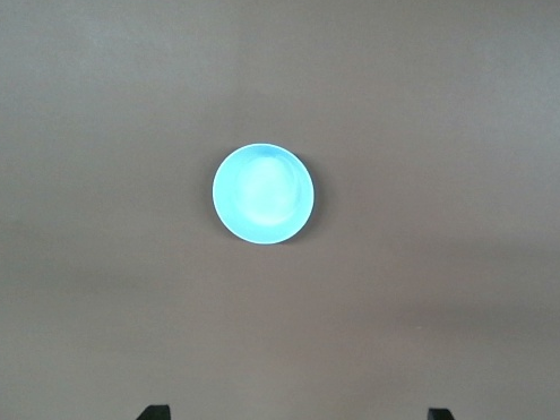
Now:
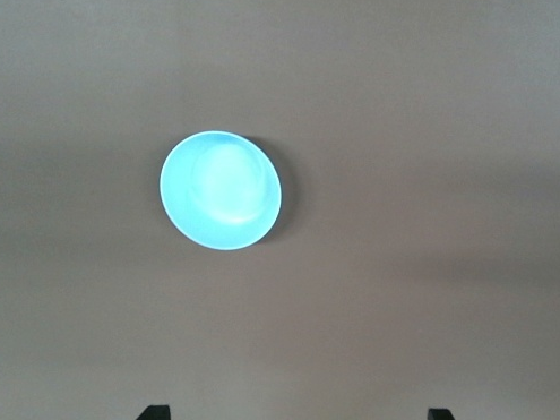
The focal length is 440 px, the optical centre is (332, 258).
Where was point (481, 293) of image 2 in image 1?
[472, 295]
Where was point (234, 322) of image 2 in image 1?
[257, 314]
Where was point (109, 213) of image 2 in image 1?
[158, 210]
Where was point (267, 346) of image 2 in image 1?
[284, 339]
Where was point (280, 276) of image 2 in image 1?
[301, 273]
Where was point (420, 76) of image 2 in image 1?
[428, 111]
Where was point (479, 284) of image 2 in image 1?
[470, 287]
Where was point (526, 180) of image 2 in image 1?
[510, 199]
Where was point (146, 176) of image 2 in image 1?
[196, 180]
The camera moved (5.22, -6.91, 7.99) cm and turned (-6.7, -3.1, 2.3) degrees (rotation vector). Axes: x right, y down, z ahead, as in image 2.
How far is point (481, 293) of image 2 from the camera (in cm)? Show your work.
In image 1: (472, 295)
Lens distortion: small
With the camera's turn undone = (472, 295) rotated by (6.7, 3.1, -2.3) degrees = (499, 237)
Disparity in y = 237 − 293 = -56 px
Pixels from centre = 237 − 258 = -21 px
Depth = (focal length × move down − pixels from centre × move ahead) / disparity = (440 × (-6.91) − (-21) × 7.99) / (-56) = (-3040.4 − (-167.79)) / (-56) = -2872.61 / (-56) = 51.3 cm
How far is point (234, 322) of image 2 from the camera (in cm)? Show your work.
In image 1: (257, 314)
Lens distortion: small
With the camera's turn undone = (257, 314) rotated by (6.7, 3.1, -2.3) degrees = (283, 264)
Disparity in y = 264 − 322 = -58 px
Pixels from centre = 264 − 258 = 6 px
Depth = (focal length × move down − pixels from centre × move ahead) / disparity = (440 × (-6.91) − 6 × 7.99) / (-58) = (-3040.4 − 47.94) / (-58) = -3088.34 / (-58) = 53.2 cm
